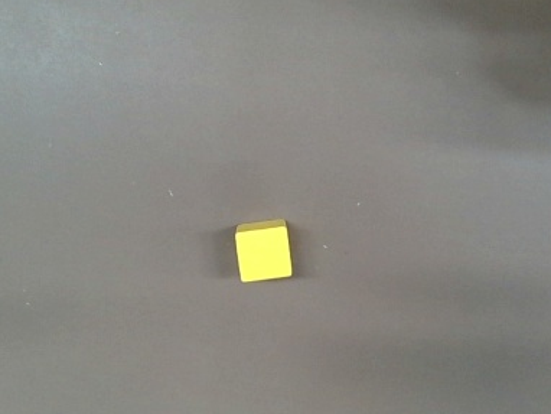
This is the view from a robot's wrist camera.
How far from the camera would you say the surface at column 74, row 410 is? 0.603 m
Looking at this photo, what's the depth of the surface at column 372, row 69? 0.556 m
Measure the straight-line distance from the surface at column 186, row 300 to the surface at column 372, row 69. 0.303 m
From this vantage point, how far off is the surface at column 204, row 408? 0.605 m
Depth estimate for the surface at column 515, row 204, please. 0.577 m
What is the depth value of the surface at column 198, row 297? 0.587 m
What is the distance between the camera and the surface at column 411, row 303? 0.591 m
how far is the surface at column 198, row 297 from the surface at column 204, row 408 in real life 0.128 m
